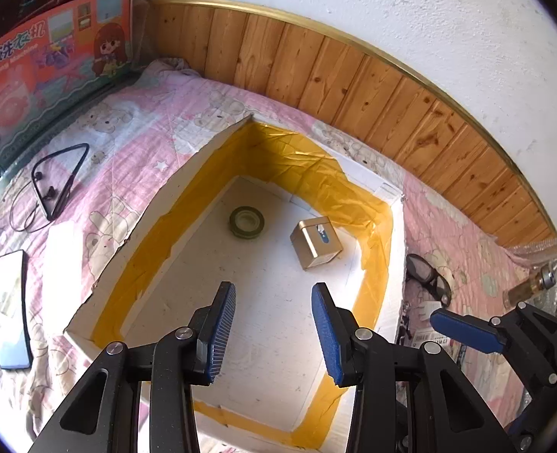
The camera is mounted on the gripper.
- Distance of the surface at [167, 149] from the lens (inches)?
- around 14.1 in
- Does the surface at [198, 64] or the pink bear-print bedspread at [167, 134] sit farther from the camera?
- the surface at [198, 64]
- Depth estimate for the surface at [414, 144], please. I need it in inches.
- around 19.0 in
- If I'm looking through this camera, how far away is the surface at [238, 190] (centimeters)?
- around 34.4 cm
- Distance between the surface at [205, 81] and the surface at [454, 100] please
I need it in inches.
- around 22.7 in
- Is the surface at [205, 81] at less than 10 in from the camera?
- nope
